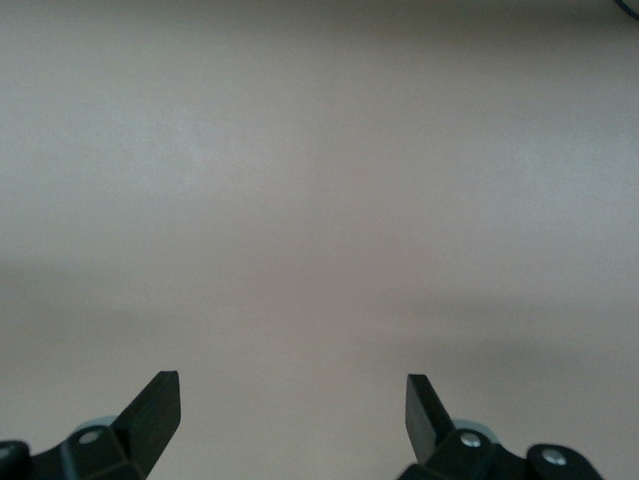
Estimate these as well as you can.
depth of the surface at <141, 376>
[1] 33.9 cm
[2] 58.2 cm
[2]
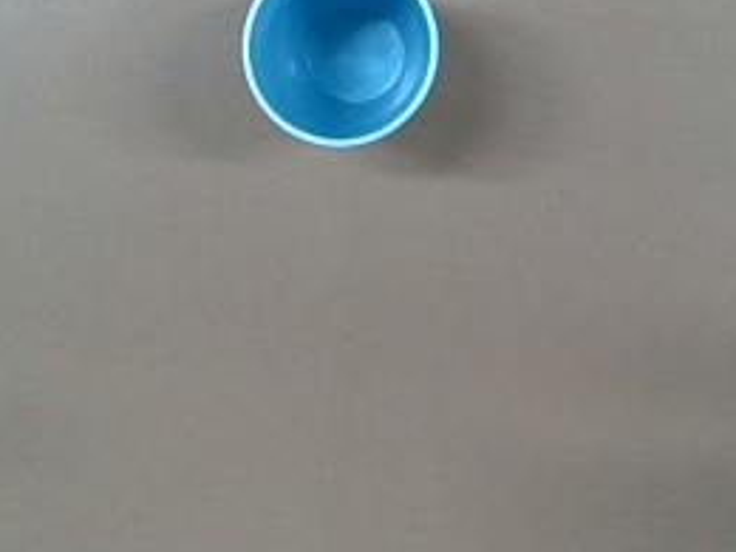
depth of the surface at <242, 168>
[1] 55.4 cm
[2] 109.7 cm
[1]
